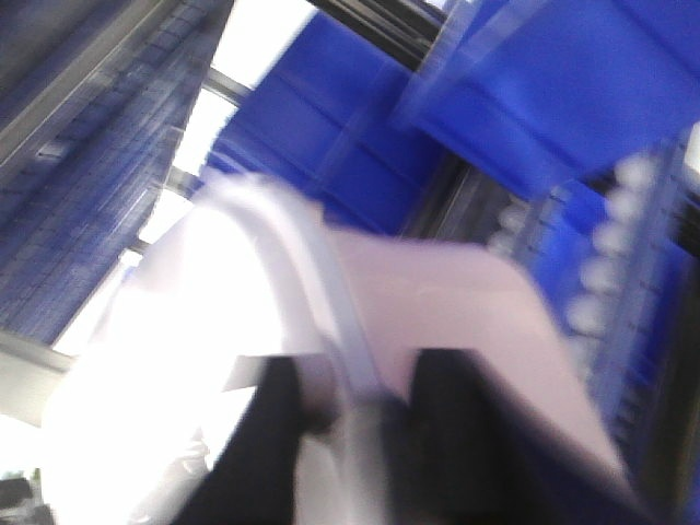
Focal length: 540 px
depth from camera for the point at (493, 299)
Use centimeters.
~17.0 cm
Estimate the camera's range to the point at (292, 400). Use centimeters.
~9.7 cm
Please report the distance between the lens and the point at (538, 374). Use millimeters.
~159 mm
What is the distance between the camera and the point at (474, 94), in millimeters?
~441 mm
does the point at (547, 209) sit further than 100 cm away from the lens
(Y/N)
N
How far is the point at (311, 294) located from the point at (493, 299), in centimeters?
~6.9 cm
